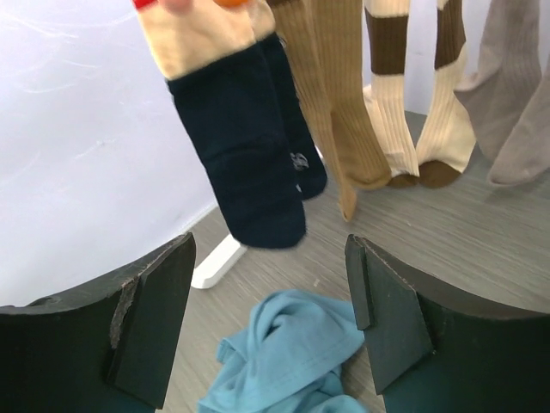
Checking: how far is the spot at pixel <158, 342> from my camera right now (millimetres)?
It's about 107 millimetres away.
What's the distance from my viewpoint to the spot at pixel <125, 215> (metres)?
It's roughly 0.558 metres from the lens.
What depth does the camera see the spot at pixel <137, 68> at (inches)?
The depth is 19.1 inches.
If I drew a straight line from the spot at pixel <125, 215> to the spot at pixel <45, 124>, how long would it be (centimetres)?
17.9 centimetres or so.
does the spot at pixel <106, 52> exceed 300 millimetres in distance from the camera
Yes.
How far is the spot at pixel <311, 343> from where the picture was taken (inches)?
It's 12.1 inches away.
